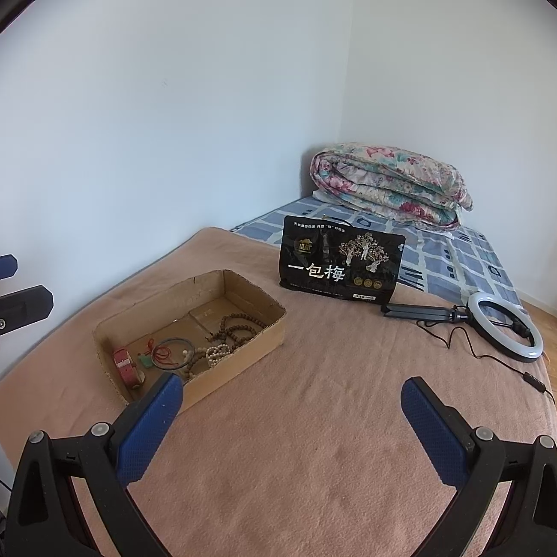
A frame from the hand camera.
Measured across, the black snack bag located at [326, 258] comes to 14.7 cm.
Tip to tip, the black snack bag located at [326, 258] measures about 23.6 cm.
The z-distance from the camera to the black snack bag located at [326, 258] is 50.6 cm.
The actual distance between the cardboard box located at [188, 310] and the black snack bag located at [326, 258] is close to 27.7 cm.
